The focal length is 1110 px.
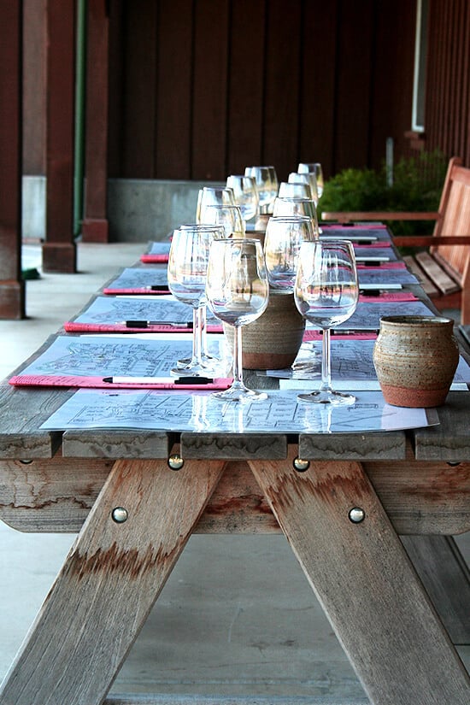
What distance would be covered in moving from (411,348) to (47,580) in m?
1.43

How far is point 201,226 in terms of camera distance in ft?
7.04

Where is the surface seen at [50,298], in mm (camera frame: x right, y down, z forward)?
(-1230, -360, 7445)

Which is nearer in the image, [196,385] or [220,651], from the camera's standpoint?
[196,385]

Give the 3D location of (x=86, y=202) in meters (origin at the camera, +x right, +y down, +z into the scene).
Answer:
(-1.49, -1.50, 11.20)

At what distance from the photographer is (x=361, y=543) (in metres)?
1.76

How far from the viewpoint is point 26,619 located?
2.56 meters

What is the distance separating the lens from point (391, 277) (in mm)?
3357

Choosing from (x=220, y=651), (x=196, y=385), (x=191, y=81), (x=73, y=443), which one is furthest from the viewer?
(x=191, y=81)

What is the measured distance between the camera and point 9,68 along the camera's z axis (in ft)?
21.3

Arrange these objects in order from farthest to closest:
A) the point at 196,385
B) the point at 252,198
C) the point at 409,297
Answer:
the point at 252,198, the point at 409,297, the point at 196,385

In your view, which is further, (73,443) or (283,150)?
(283,150)

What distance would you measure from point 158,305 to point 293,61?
356 inches

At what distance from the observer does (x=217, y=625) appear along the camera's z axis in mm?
2531

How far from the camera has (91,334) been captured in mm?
2438

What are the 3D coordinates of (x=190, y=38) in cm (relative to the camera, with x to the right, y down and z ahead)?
(-45, -322, 1141)

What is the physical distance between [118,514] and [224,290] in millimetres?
396

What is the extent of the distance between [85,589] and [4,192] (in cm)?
509

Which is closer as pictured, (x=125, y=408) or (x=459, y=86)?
(x=125, y=408)

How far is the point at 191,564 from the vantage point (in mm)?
2896

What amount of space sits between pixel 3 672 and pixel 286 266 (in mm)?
1018

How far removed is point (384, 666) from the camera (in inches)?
68.6

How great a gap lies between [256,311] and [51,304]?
5521 mm
